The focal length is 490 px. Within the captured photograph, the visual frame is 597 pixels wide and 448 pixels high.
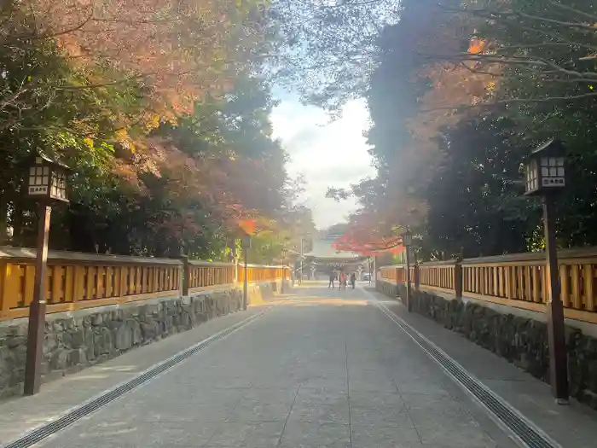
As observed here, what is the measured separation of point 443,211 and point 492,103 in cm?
584

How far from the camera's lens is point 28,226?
9.75 meters

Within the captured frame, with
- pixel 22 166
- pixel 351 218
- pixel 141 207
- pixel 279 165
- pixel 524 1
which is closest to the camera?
pixel 524 1

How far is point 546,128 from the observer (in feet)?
21.4

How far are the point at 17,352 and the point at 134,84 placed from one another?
3652mm

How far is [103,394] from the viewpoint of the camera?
600 centimetres

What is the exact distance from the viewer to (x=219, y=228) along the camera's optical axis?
49.9 feet

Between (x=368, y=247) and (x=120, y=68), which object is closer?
(x=120, y=68)

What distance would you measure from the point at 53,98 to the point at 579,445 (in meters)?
6.56

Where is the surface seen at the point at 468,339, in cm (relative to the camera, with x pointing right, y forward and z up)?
(377, 1093, -255)

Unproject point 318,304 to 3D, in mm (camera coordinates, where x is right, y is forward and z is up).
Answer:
(896, 22047, -3586)

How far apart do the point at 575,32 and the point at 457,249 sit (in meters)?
8.83

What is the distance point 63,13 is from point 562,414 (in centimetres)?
668

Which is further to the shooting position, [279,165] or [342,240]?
[342,240]

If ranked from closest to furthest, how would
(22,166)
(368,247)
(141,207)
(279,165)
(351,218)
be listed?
1. (22,166)
2. (141,207)
3. (279,165)
4. (351,218)
5. (368,247)

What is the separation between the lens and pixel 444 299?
14.1 meters

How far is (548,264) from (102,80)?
5.93m

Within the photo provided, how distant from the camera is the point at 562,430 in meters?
4.64

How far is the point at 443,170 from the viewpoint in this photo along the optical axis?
11.4 m

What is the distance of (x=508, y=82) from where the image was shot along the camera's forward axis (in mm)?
6660

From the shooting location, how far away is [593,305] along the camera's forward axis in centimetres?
550

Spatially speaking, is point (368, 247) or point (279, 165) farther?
point (368, 247)

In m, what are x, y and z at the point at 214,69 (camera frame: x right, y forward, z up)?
(-1.21, 7.08, 2.22)
